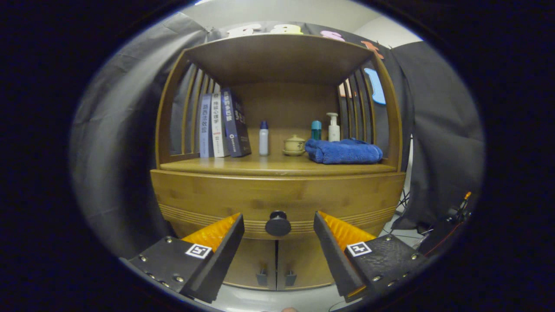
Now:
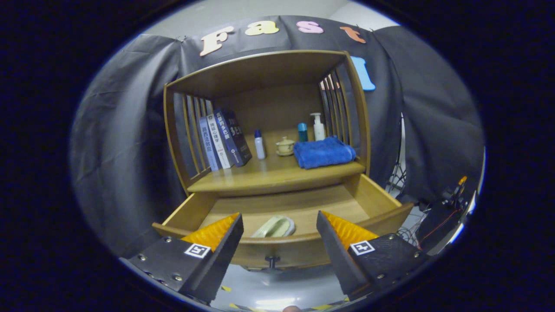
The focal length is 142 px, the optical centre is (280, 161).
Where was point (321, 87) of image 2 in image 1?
[339, 90]
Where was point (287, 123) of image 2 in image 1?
[298, 122]
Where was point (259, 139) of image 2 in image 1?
[265, 131]
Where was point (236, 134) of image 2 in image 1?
[239, 121]
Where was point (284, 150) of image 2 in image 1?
[292, 148]
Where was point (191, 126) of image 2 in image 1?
[192, 100]
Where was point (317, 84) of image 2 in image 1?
[336, 87]
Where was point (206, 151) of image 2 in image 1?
[200, 132]
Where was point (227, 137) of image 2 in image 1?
[229, 119]
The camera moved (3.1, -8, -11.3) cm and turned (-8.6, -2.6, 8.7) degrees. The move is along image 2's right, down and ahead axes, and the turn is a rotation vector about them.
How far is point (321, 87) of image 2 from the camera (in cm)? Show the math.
Same point in image 1: (339, 90)
Lens distortion: too large to triangulate
Estimated depth ≈ 56.2 cm
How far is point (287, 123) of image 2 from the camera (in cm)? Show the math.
Same point in image 1: (298, 122)
Lens distortion: too large to triangulate
Estimated depth ≈ 65.3 cm
